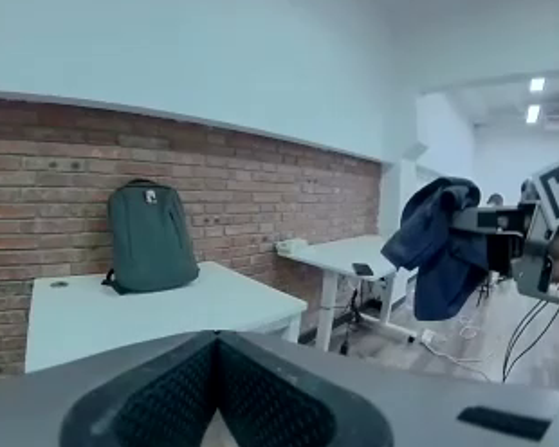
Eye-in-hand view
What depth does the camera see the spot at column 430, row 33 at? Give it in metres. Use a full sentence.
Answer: Seen from the camera, the spot at column 430, row 33 lies at a depth of 2.18 metres.
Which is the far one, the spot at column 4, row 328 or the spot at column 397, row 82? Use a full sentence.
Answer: Comparing the spot at column 4, row 328 with the spot at column 397, row 82, the object at greater depth is the spot at column 397, row 82.
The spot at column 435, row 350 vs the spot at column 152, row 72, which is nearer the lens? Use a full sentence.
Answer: In this photo, of the spot at column 435, row 350 and the spot at column 152, row 72, the one closer to the camera is the spot at column 152, row 72.
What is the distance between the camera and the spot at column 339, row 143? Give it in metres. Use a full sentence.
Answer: From the lens, the spot at column 339, row 143 is about 1.75 metres away.
